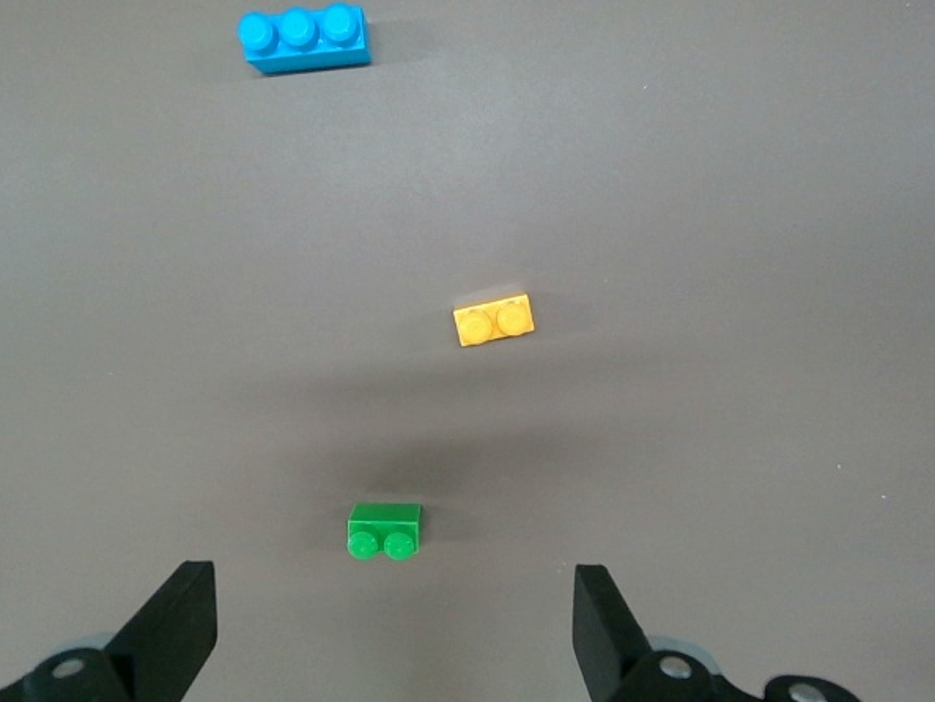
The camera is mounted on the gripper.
Tell me how to nudge the arm so it's aiming right at the blue three-stud brick at pixel (293, 41). A rough figure will do.
Left by 0.10 m, then up by 0.27 m

Tell me how to nudge the arm so it's aiming right at the yellow block at pixel (499, 318). A rough figure will do.
Right by 0.06 m, then up by 0.06 m

Left/right offset of the green two-stud brick at pixel (388, 529) with respect to the end effector? A rough figure will do.
Left by 0.03 m

please estimate depth for the green two-stud brick at pixel (388, 529)
A rough figure will do.
0.54 m

Along the gripper's pointing direction, how far is the fingertip plane from the blue three-stud brick at pixel (293, 41)? A rough figure will do.
0.32 m

